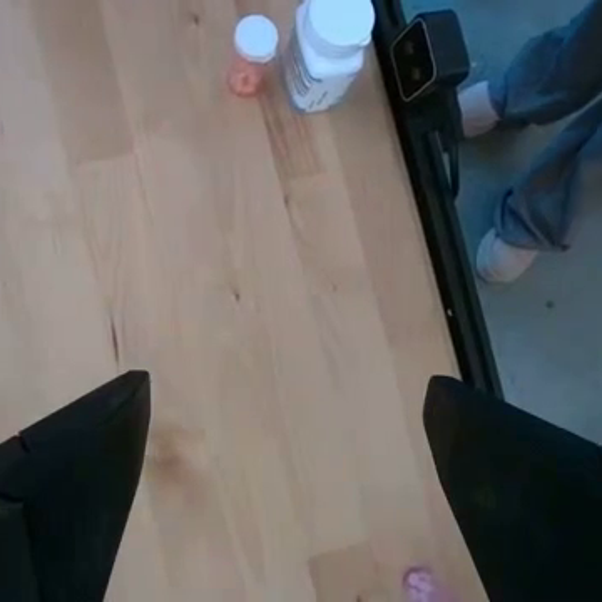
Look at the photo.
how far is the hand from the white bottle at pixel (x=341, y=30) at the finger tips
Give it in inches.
11.2
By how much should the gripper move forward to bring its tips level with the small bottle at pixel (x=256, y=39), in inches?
10.9
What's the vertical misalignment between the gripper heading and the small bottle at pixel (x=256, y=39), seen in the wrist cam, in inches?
3.8 up
